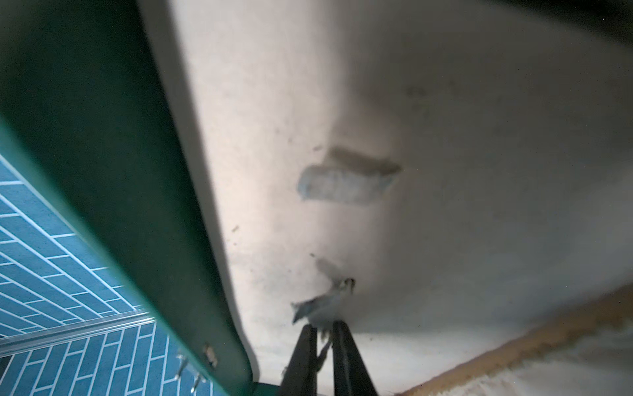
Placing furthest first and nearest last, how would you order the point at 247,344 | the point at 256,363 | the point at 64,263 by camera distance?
1. the point at 64,263
2. the point at 256,363
3. the point at 247,344

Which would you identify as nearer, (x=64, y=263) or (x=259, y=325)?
(x=259, y=325)

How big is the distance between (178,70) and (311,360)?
0.085 meters

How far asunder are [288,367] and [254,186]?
0.056 meters

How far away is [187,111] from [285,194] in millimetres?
24

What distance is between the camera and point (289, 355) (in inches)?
4.86

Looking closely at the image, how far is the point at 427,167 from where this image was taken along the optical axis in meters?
0.044

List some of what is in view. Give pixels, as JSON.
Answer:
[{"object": "small metal hook", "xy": [328, 297]}]

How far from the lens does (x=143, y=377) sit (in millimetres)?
600

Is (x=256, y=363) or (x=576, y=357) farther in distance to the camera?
(x=256, y=363)

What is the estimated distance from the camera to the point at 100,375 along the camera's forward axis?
1.930 ft

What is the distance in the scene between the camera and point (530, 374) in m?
0.089

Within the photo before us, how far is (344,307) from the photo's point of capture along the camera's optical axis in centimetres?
8.1

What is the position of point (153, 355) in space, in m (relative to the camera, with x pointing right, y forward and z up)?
(-0.476, 0.631, -0.399)

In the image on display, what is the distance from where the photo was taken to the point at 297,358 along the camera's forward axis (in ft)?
0.240

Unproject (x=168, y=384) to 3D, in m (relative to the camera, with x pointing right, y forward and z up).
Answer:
(-0.408, 0.598, -0.450)

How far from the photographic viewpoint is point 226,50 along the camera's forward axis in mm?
36

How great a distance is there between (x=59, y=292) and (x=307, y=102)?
31.37 inches
